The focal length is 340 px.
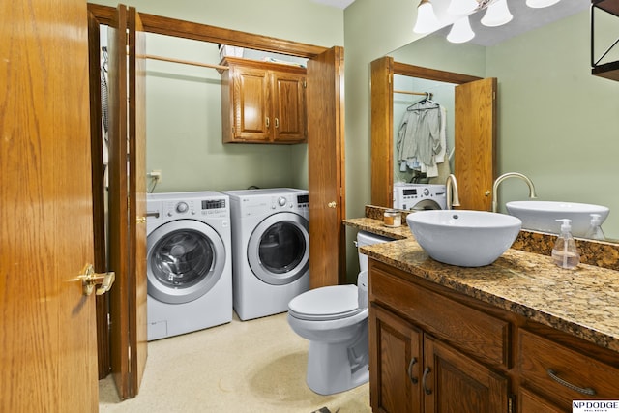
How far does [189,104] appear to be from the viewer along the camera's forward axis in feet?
10.5

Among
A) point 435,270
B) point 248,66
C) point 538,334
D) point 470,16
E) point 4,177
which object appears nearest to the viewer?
point 4,177

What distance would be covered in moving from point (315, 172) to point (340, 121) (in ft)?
1.56

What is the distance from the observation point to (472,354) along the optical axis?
1.02 metres

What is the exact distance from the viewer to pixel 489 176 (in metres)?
1.58

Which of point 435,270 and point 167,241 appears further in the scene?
point 167,241

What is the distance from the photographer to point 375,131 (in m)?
2.34

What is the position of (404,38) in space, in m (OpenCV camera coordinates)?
(0.58, -1.02, 2.05)

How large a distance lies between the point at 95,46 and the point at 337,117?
4.87ft

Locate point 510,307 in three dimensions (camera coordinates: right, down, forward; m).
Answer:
(0.52, 0.26, 0.88)

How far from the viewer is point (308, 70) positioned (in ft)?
8.86

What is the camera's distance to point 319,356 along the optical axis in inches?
71.6

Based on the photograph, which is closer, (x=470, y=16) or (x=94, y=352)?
(x=94, y=352)

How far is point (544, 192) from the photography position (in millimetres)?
1387

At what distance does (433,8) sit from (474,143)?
804 millimetres

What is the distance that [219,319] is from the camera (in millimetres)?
2594

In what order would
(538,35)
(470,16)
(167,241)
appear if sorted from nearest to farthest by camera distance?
(538,35), (470,16), (167,241)

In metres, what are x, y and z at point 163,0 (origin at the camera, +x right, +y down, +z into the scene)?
(-0.86, -1.22, 2.00)

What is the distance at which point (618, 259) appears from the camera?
1.15 metres

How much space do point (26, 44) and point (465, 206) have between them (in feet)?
5.70

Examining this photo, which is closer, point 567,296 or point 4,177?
point 4,177

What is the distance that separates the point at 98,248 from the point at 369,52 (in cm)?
213

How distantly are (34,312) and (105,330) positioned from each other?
5.62 ft
